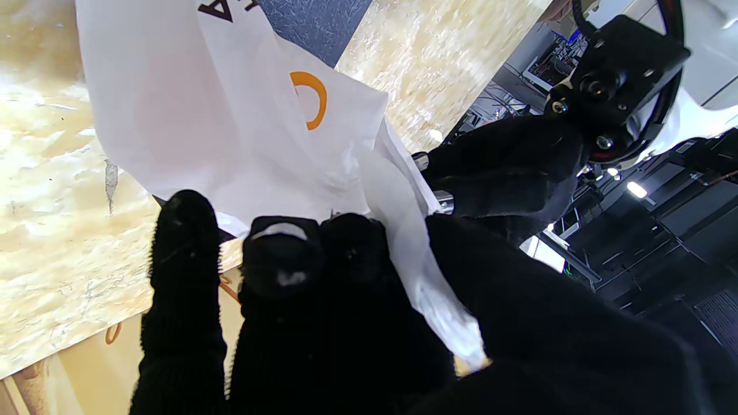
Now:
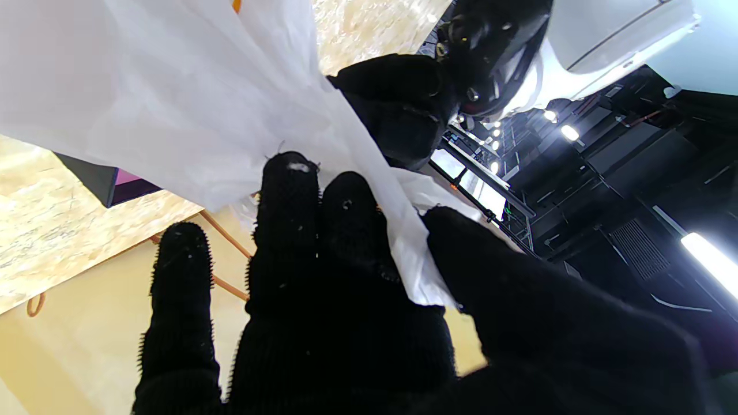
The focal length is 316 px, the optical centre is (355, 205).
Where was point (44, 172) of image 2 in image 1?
[145, 217]
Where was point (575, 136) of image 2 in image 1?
[643, 193]
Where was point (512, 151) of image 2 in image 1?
[570, 207]
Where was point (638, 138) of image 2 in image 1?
[720, 197]
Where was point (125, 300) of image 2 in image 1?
hidden
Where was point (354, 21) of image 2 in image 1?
[409, 89]
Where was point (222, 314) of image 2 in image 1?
hidden
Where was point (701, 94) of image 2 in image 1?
out of view
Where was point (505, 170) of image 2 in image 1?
[563, 227]
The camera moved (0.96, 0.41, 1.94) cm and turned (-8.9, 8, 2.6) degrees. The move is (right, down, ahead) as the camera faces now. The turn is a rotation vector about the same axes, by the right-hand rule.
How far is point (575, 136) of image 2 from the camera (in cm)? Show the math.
Match in image 1: (643, 193)
Lens distortion: small
Without the rotation = (643, 193) rotated by (8.9, -8, -2.6) degrees = (574, 136)
Disparity in x = 574 - 575 = -1 px, too small to triangulate
Estimated depth ≈ 323.5 cm
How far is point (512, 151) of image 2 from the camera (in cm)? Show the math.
Match in image 1: (570, 207)
Lens distortion: small
Without the rotation = (570, 207) rotated by (8.9, -8, -2.6) degrees = (512, 151)
Disparity in x = 512 - 512 = 0 px, too small to triangulate
Estimated depth ≈ 345.0 cm
